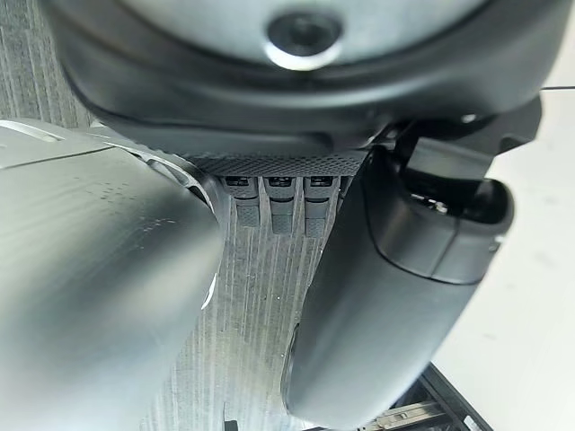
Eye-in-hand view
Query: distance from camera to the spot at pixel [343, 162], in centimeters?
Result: Around 9.7 cm.
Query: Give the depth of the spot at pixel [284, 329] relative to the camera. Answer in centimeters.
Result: Around 78.9 cm.
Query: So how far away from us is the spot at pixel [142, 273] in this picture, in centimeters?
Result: Around 8.6 cm.
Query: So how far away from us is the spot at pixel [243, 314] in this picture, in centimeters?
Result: Around 72.7 cm.
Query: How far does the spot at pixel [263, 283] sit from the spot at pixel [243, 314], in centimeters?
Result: Around 10.8 cm.
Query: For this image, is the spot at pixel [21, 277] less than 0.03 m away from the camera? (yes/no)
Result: No.
